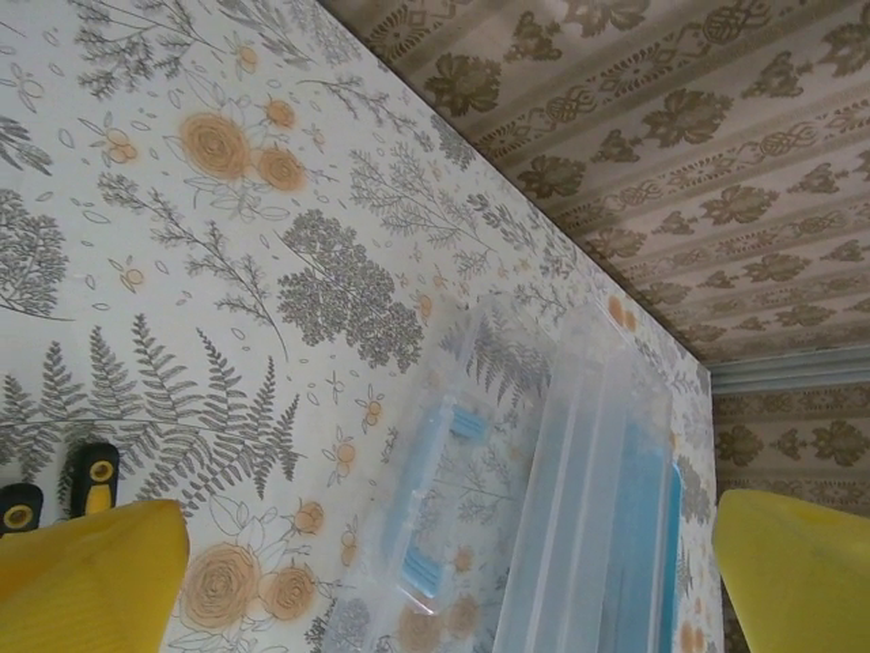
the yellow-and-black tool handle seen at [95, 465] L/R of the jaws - left
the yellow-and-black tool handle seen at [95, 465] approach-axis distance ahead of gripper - 0.10 meters
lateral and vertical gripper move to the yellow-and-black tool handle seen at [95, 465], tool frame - left by 0.15 meters / down by 0.08 meters
